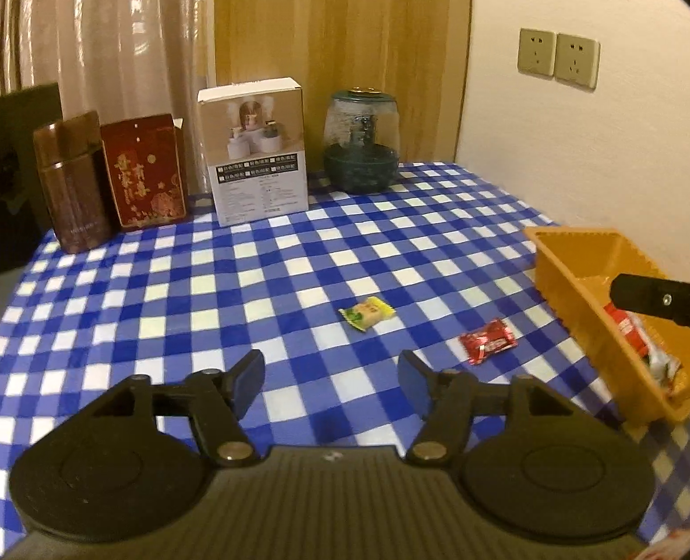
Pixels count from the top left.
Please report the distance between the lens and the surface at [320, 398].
24.1 centimetres
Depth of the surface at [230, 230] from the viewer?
43.1 centimetres
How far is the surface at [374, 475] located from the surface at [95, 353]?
31.2 centimetres
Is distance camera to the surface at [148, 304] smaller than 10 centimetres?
nope
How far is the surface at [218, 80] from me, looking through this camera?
42.7 centimetres
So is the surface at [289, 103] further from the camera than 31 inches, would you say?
nope
